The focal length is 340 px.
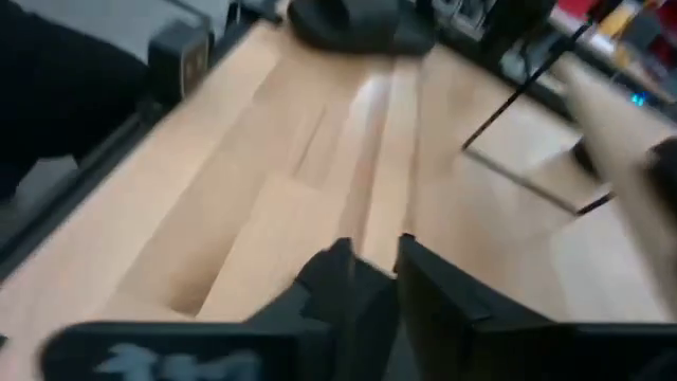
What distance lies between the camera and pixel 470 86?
56.0 cm

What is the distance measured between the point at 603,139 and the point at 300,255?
0.742 ft

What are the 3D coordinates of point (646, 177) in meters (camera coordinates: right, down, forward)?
(0.195, -0.009, 0.214)

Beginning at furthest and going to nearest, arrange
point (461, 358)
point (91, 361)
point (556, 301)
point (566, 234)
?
point (566, 234) → point (556, 301) → point (461, 358) → point (91, 361)

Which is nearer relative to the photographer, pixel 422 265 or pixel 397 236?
pixel 422 265

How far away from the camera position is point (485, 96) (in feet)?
1.83

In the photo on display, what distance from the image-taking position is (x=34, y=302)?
170 mm

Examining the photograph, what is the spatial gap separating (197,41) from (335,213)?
17.5 centimetres

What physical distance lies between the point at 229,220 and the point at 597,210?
51.3 cm

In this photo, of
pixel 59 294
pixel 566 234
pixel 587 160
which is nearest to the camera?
pixel 59 294

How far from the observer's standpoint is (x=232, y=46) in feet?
1.20

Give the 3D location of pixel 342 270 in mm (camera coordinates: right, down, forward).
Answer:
(0, 18, 78)

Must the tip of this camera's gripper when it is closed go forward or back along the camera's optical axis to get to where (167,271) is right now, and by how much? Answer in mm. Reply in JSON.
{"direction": "forward", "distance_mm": 96}

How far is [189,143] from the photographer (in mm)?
266

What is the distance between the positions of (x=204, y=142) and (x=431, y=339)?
247 millimetres

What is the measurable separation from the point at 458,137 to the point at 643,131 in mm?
196

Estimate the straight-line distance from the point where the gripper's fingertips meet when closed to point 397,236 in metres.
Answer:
0.20

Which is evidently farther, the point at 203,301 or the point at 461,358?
the point at 203,301

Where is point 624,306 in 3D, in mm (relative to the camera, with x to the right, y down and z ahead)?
(319, 128, 378)

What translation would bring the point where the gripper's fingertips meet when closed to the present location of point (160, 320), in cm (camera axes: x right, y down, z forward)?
(-11.1, 5.3, 7.9)

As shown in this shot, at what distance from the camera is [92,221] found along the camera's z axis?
0.20 metres

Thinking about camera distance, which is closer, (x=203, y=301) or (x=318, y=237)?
(x=203, y=301)

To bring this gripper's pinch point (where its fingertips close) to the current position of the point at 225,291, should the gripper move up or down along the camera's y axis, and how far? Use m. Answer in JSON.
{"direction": "down", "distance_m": 0.043}

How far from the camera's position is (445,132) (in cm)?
44.1

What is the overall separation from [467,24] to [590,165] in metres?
0.33

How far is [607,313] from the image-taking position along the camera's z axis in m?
0.36

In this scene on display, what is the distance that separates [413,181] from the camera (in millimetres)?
354
